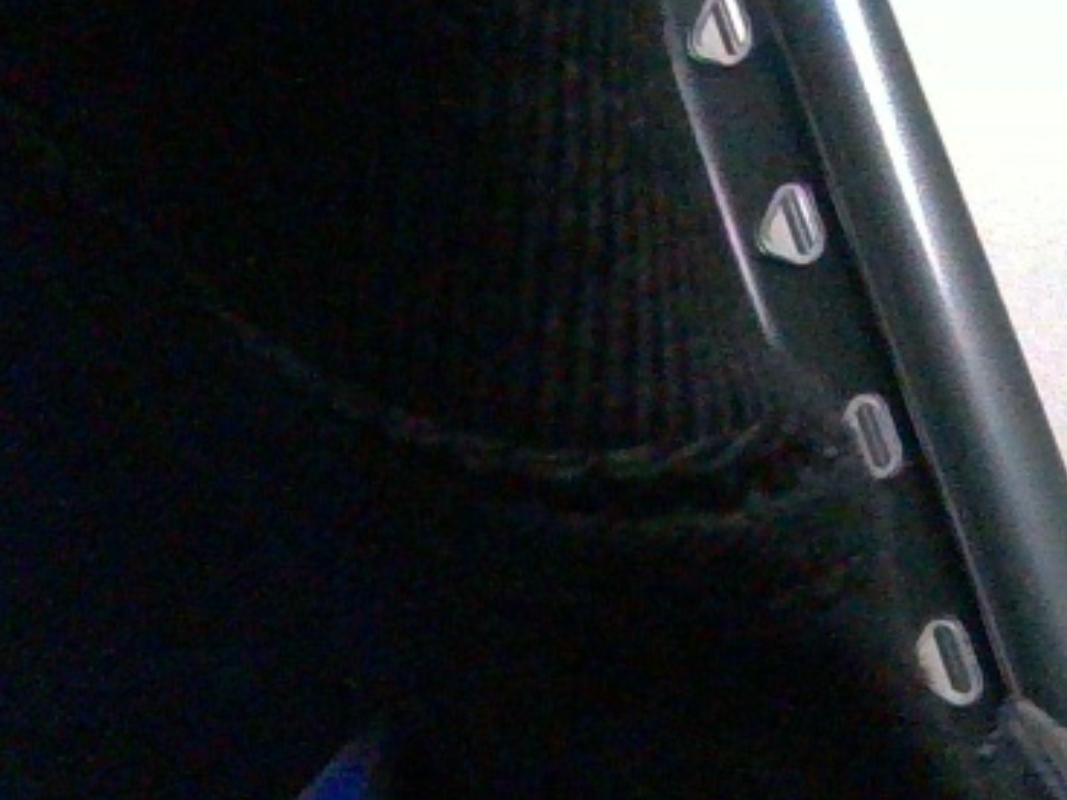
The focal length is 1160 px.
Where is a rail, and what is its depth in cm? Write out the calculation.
Location: (885, 288)
Edge pixels: (880, 315), (989, 275)
Apparent size = √((989 − 880)² + (315 − 275)²) = 116 px
Physical size ≈ 2.3 cm
Distance = focal length × physical size / apparent size = 1160 × 2.3 / 116 = 23.0 cm
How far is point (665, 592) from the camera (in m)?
0.07
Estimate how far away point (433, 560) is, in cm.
7.0
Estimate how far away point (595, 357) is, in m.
0.07
